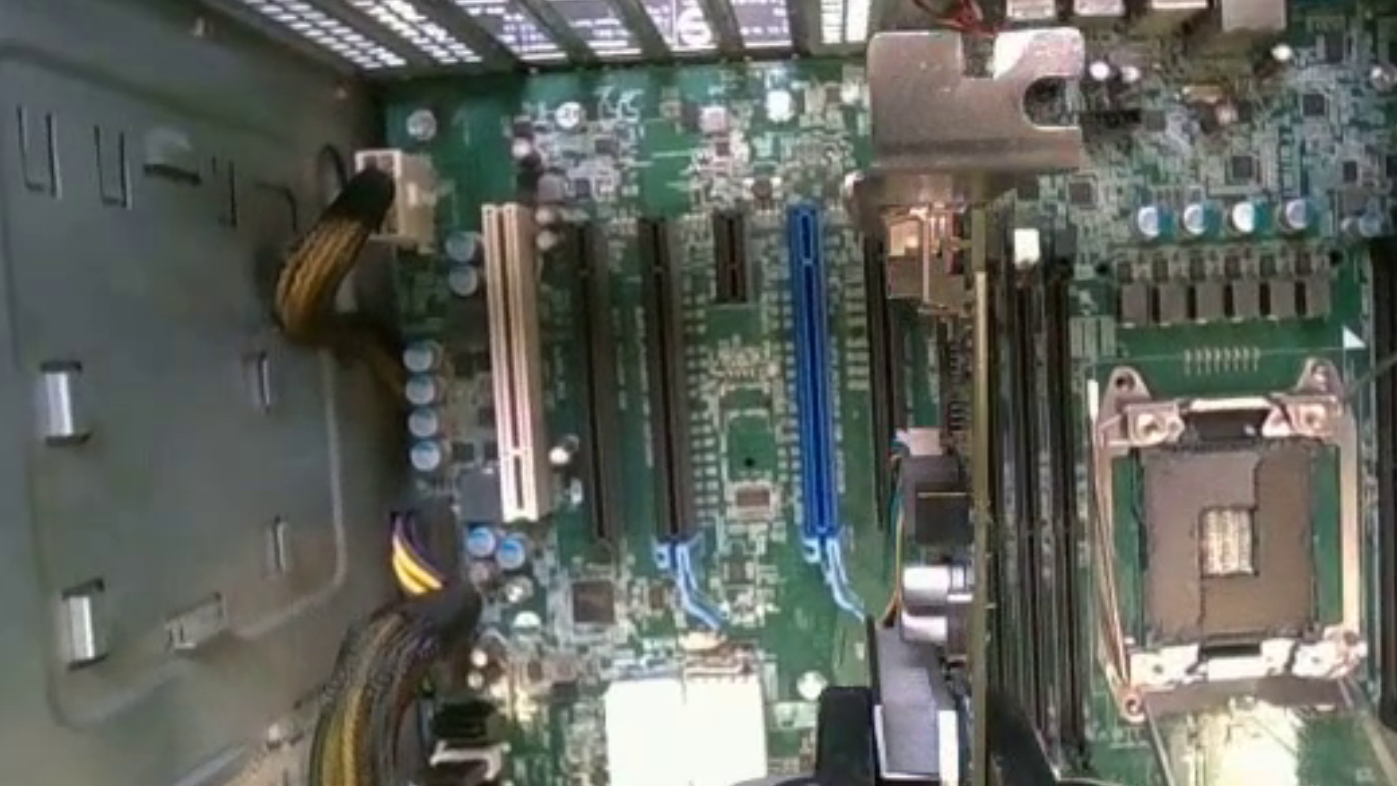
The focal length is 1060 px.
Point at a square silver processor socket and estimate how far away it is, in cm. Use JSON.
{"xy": [1223, 542], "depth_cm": 30.2}
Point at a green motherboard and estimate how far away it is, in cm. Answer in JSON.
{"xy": [1274, 278], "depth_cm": 29.8}
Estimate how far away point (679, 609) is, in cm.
30.3
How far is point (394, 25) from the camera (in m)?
0.245
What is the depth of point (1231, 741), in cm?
30.6
